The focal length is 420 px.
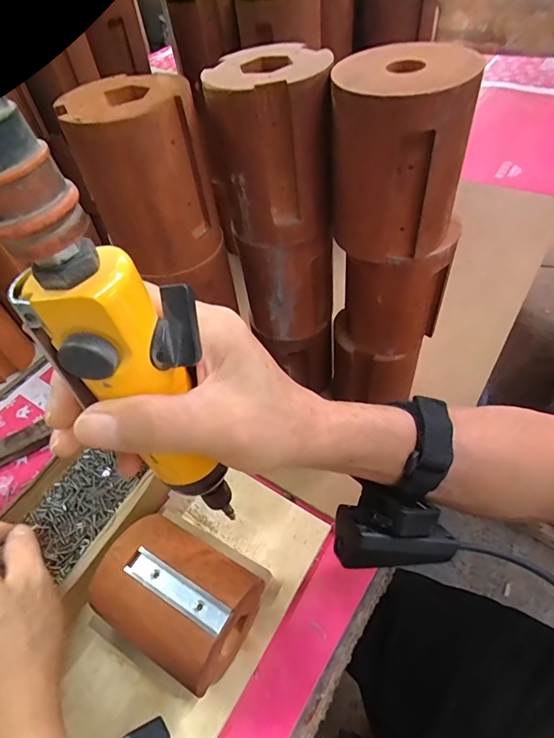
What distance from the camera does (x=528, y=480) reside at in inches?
10.31

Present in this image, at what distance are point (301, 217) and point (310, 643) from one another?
31.8 cm

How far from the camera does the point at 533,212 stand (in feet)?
1.957

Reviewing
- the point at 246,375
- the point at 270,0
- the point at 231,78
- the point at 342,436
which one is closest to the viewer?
the point at 246,375

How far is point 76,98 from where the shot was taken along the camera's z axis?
0.248 metres

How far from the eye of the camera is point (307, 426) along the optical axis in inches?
8.00

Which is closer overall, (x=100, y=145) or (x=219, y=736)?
(x=100, y=145)

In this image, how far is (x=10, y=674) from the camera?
9.22 inches

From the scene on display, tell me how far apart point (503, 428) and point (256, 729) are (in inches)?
10.66

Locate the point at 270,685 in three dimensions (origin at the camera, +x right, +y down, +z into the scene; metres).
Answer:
(-0.004, 0.234, 0.310)

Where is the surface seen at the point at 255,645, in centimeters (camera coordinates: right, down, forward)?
(-1.7, 21.2, 32.2)

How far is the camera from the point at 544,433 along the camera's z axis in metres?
0.275

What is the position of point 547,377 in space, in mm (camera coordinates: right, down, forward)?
(877, 27, 1362)

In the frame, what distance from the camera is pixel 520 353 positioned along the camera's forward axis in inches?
53.43

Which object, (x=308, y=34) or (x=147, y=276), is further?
(x=308, y=34)

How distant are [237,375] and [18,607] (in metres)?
0.213

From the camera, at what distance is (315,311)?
14.65 inches

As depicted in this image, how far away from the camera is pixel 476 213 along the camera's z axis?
2.186ft

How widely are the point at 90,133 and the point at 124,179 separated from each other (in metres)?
0.027

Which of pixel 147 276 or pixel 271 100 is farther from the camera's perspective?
pixel 147 276

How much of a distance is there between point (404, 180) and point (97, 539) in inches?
13.87

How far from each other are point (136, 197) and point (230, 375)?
0.463 feet

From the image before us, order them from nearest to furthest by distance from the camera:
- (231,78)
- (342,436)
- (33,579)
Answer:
1. (342,436)
2. (231,78)
3. (33,579)
